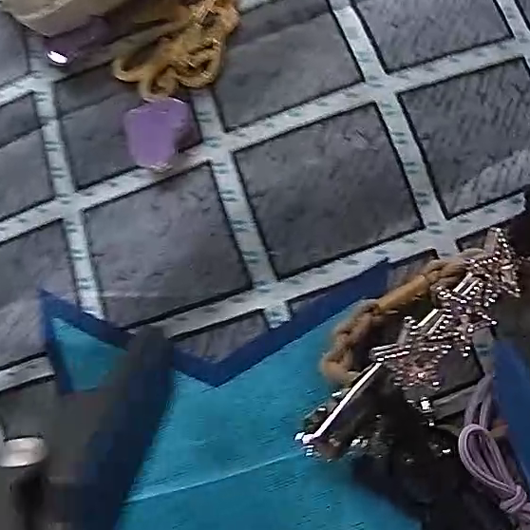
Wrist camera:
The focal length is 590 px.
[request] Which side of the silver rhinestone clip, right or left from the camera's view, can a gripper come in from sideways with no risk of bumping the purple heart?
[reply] Right.
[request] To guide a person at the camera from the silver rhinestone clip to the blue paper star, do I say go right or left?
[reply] Left.
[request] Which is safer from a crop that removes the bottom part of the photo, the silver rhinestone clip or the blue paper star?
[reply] The silver rhinestone clip.
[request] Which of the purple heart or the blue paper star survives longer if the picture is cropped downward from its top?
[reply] The blue paper star.
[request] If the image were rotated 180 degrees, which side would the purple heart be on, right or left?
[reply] Right.
